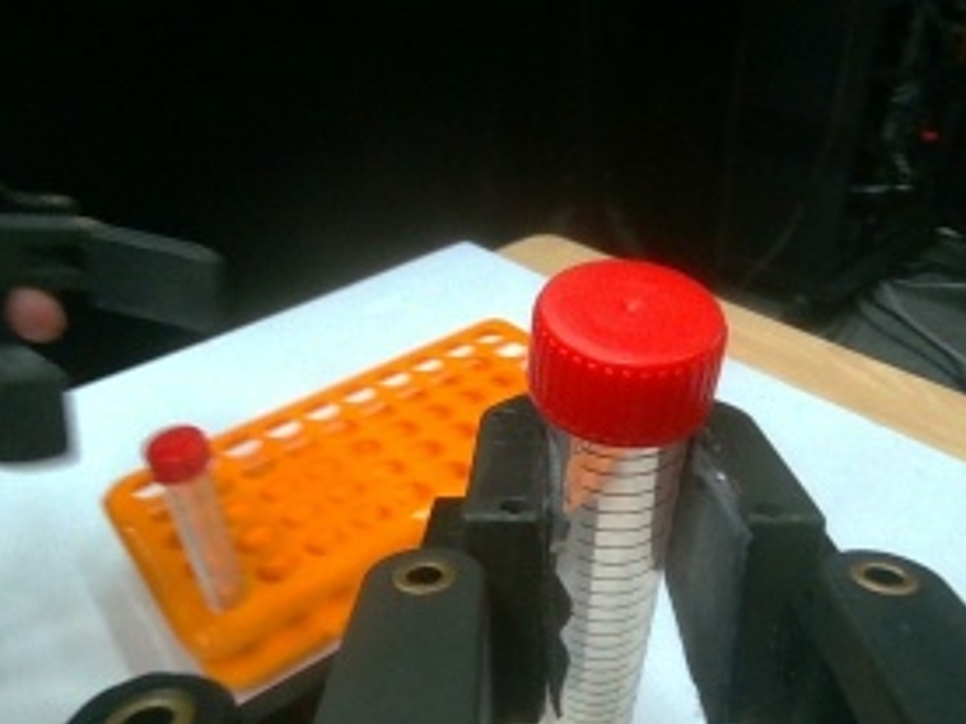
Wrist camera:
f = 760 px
grip width for the end red-capped tube seen at (624, 323) (cm) = 1.7
